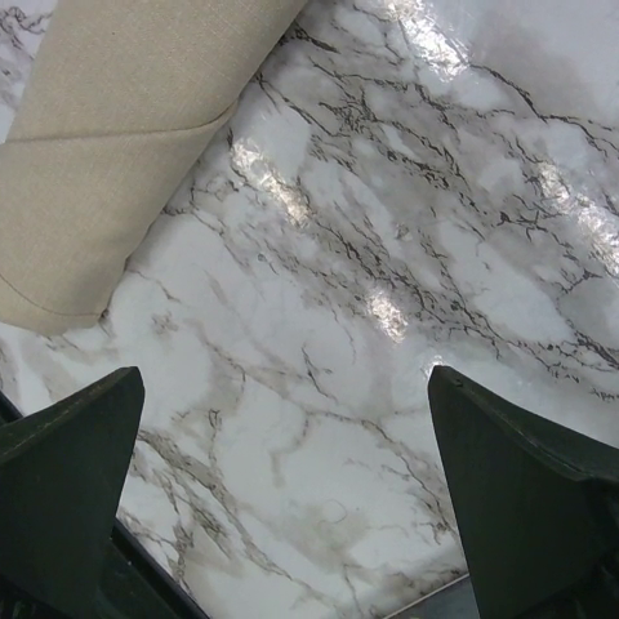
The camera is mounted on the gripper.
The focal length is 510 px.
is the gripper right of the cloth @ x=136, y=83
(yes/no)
Yes

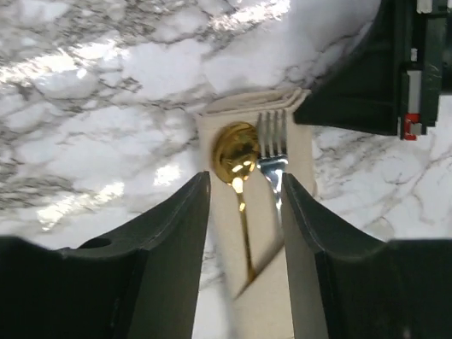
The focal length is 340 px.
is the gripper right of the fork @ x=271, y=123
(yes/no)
No

